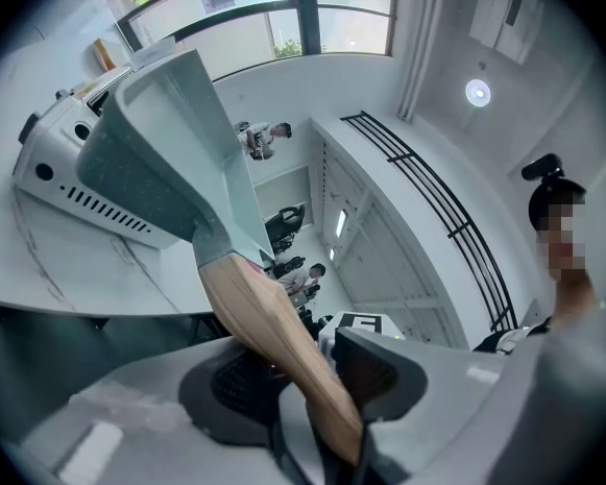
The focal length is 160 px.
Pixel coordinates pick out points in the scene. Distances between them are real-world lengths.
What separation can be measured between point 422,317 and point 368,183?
101.32 inches

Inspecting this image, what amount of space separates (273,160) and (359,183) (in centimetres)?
198.2

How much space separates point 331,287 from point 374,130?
4869 millimetres

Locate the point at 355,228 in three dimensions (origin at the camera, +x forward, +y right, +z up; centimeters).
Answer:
(385.3, 131.1, 34.5)

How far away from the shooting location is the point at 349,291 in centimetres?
543.0

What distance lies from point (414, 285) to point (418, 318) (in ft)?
2.588

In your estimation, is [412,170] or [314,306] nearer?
[412,170]

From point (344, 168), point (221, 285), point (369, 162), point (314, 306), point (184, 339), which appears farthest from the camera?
point (314, 306)

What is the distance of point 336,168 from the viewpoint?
3457 millimetres

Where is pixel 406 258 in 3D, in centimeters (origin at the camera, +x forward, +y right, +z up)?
(236.6, 172.6, -25.1)

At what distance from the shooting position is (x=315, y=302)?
17.700 ft

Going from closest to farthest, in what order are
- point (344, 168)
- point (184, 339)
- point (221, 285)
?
point (221, 285) → point (184, 339) → point (344, 168)

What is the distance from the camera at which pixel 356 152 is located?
2.363m

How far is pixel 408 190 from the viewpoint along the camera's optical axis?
206.1 cm

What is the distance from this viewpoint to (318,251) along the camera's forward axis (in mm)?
5834

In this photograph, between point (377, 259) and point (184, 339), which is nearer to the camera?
point (184, 339)

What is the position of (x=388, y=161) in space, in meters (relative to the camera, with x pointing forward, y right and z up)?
(2.313, 1.437, 1.372)

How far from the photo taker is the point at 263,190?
4077mm

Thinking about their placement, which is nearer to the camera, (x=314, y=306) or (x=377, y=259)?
(x=377, y=259)

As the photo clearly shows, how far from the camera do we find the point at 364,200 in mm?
2549

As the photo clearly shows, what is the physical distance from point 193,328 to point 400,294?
3.482 meters

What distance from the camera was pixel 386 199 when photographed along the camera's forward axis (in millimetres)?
2065

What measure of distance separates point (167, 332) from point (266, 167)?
363.0 centimetres
